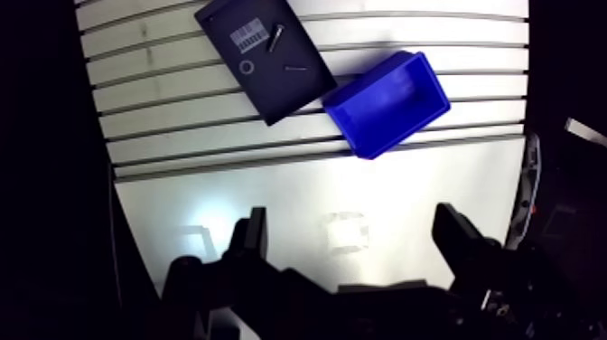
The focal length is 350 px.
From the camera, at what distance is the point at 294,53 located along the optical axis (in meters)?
0.51

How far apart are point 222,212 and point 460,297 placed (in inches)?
22.00

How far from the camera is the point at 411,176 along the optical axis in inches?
23.52

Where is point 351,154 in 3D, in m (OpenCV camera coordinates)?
(0.104, -0.033, 0.582)

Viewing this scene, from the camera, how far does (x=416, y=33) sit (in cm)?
50.0

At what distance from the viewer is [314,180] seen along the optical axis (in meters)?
0.59

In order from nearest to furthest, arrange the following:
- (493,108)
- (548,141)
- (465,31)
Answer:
(465,31), (493,108), (548,141)

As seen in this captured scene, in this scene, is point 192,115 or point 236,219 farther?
point 236,219

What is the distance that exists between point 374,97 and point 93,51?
481mm

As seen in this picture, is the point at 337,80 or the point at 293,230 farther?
the point at 293,230

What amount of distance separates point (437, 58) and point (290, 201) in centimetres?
35.5

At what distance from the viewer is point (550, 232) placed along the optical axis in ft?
6.31

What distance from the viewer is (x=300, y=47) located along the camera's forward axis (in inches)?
19.84

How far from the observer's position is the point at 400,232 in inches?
25.44

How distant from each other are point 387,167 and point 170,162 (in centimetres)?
38.1

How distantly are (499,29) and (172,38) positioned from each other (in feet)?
1.83

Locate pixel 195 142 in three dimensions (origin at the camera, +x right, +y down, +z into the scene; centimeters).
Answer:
(-16.0, -5.3, 57.0)

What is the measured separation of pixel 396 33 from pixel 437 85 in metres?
0.11

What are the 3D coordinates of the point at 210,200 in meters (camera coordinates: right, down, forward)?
(-0.141, 0.047, 0.605)

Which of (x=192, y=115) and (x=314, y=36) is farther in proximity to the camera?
(x=192, y=115)

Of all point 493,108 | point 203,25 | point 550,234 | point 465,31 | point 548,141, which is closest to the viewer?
point 203,25

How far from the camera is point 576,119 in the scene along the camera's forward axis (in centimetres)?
154.7

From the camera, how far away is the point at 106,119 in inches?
21.50
